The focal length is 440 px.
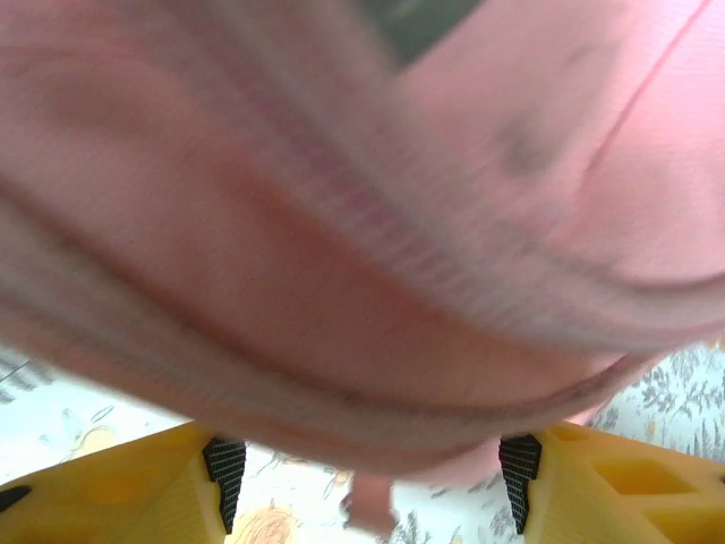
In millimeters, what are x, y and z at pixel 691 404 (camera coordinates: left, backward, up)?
(-313, -420, -126)

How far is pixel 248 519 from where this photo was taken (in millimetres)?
171

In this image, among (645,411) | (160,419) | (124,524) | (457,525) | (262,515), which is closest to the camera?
(124,524)

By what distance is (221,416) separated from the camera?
0.071 m

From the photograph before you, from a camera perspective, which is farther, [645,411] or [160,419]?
[645,411]

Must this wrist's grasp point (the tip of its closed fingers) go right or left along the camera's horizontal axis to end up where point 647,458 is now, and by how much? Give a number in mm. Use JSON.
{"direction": "right", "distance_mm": 43}

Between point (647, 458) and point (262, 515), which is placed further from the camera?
point (262, 515)

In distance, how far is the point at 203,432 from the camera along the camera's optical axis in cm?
8.0

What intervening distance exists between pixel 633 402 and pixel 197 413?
379mm

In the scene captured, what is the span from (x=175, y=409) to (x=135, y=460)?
0.011 metres

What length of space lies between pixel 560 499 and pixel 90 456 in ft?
0.249

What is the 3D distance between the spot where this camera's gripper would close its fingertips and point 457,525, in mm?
186

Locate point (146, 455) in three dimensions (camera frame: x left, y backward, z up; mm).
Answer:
(36, -72, -30)

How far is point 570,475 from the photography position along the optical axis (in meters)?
0.065

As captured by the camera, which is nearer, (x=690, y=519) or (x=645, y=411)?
(x=690, y=519)

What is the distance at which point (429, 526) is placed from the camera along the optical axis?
228 millimetres

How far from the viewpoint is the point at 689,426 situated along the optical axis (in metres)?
0.422

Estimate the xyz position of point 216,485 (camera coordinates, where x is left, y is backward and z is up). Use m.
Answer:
(0.027, -0.079, -0.038)

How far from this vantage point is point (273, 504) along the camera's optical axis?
17.6cm

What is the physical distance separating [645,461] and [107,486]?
3.38 inches

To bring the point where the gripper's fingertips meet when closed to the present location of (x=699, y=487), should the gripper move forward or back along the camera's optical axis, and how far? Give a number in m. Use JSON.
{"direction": "back", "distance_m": 0.033}

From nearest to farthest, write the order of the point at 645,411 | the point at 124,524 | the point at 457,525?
1. the point at 124,524
2. the point at 457,525
3. the point at 645,411

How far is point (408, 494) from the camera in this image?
0.217 m

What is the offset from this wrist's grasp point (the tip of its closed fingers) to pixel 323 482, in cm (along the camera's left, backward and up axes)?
(2.0, -9.5, -5.6)

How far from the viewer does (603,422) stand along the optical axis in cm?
32.4

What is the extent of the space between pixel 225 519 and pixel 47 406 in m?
0.084

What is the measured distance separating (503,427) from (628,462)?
2.0cm
